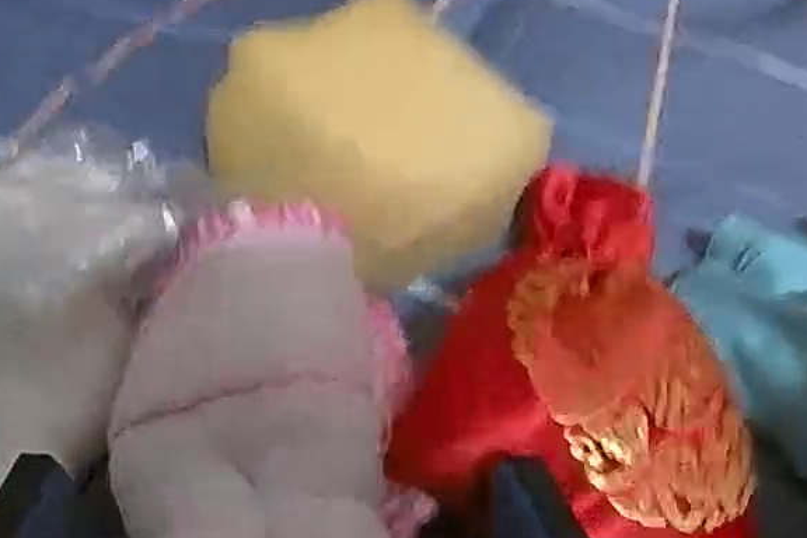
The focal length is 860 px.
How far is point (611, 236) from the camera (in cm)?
18.7
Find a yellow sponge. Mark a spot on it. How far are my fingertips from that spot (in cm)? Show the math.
Where the fingertips would meet: at (283, 485), depth: about 12.9 cm
Yellow sponge: at (362, 109), depth: about 18.7 cm
Forward = object depth - fingertip depth = 18.7 - 12.9 = 5.8 cm
Right of the fingertips: about 1.8 cm
Down from the fingertips: about -6.7 cm
Straight-line distance = sqrt(forward^2 + right^2 + down^2) = sqrt(5.8^2 + 1.8^2 + (-6.7)^2) = 9.0 cm
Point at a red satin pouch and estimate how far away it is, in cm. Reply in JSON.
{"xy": [572, 362], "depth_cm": 13.5}
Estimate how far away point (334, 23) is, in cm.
20.6
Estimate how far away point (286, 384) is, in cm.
12.3
